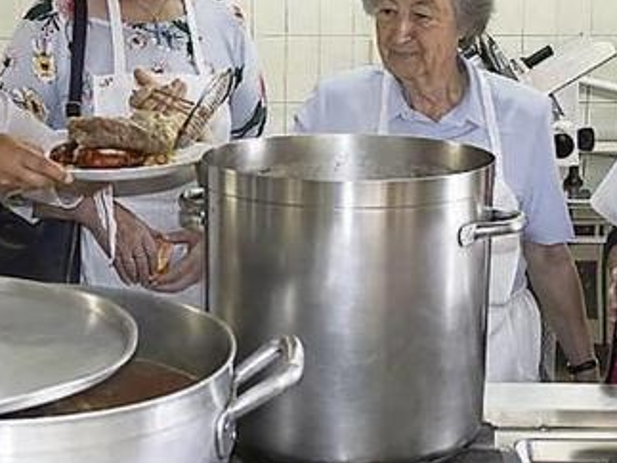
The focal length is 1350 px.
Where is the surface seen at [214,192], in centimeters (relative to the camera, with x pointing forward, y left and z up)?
(142, 10, 4)

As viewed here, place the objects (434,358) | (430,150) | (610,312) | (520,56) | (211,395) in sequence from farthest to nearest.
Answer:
(520,56)
(610,312)
(430,150)
(434,358)
(211,395)

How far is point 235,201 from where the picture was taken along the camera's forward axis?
1.39m

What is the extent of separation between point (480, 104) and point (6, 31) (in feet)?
7.30

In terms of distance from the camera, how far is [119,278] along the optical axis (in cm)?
257

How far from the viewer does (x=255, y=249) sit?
138 cm

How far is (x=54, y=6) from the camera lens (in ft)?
8.43

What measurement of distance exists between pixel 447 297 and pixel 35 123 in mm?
1250

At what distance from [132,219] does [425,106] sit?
559mm

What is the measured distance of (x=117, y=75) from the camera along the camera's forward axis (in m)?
2.56

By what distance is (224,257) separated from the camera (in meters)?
1.42

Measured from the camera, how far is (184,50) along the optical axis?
2.60 meters

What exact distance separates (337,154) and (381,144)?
2.2 inches

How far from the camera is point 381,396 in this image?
138 centimetres

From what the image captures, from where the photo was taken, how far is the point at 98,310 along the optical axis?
4.24ft

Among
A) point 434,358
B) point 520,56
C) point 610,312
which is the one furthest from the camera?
point 520,56

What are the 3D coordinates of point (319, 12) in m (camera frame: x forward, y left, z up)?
(4.10, -0.03, 0.66)

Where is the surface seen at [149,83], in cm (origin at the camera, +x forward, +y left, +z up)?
(249, 29, 28)

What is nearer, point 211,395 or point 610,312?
point 211,395

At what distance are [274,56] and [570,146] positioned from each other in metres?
0.98

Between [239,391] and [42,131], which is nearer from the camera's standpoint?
[239,391]

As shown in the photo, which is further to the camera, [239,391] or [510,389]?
[510,389]

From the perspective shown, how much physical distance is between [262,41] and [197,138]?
5.85ft
